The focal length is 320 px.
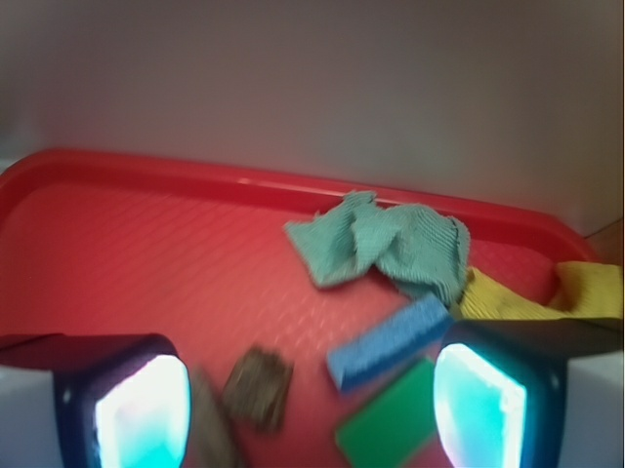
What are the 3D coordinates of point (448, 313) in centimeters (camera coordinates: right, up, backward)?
(7.9, -3.9, -16.4)

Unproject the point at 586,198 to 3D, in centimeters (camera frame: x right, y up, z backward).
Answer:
(18.3, 2.6, -18.8)

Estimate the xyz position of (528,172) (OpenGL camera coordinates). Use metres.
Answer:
(0.137, 0.039, -0.182)

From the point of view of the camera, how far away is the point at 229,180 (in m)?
0.208

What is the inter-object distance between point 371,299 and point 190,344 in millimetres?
106

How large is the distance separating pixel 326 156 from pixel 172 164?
0.102 meters

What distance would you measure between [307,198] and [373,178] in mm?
45

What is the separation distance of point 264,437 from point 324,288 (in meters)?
0.085

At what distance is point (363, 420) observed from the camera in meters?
0.153

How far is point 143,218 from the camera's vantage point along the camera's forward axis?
20.7 centimetres

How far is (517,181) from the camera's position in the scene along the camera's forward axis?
7.50 inches

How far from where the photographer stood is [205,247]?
200 mm

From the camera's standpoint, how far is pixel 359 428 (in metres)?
0.151

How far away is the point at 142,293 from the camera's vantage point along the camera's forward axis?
0.613 ft

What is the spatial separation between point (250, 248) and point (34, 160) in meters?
0.169

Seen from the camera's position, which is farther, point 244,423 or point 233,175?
point 233,175

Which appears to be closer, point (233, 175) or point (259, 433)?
point (259, 433)

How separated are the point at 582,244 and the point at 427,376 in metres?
0.141

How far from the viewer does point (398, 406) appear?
15.5cm

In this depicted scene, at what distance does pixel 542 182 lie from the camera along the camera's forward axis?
0.187m
